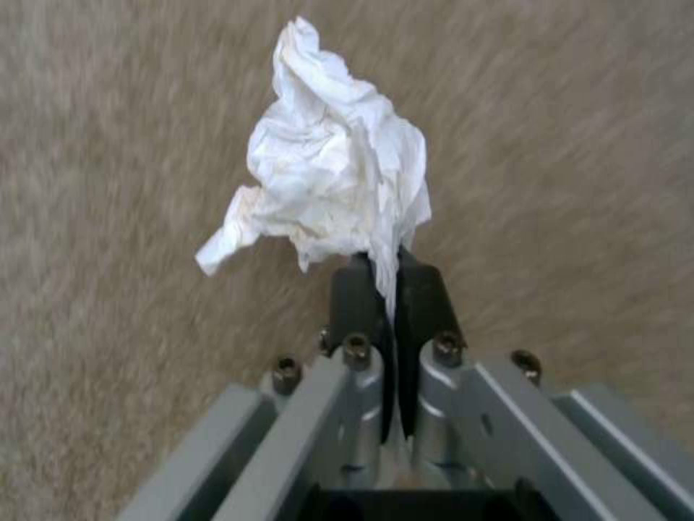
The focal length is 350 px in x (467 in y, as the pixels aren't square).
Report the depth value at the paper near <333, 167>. around 12.0 cm
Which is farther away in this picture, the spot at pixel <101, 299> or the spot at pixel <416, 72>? the spot at pixel <416, 72>
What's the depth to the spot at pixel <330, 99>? around 12.0 cm
